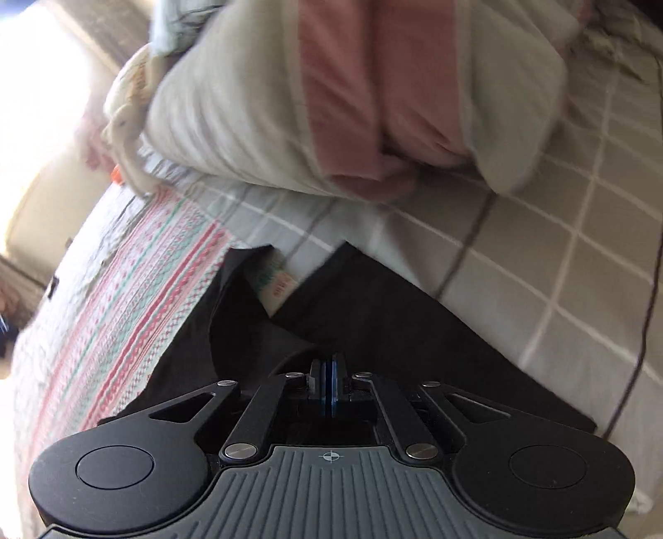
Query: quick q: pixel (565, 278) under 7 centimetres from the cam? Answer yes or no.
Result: no
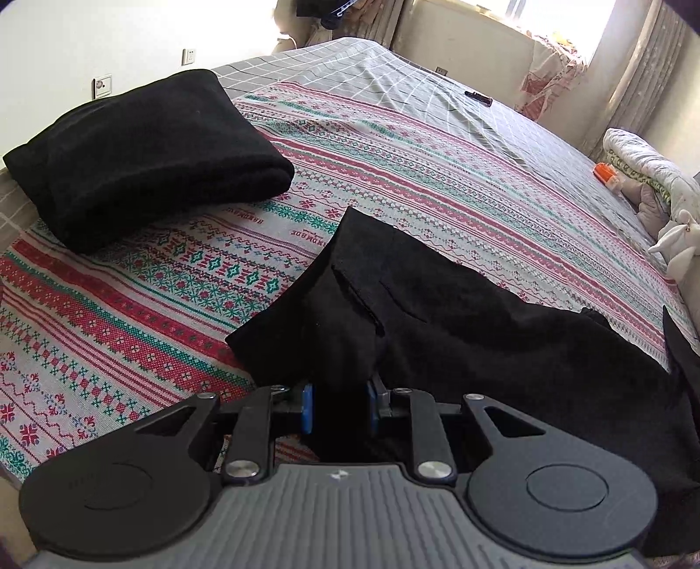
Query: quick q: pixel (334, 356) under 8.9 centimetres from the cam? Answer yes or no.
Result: no
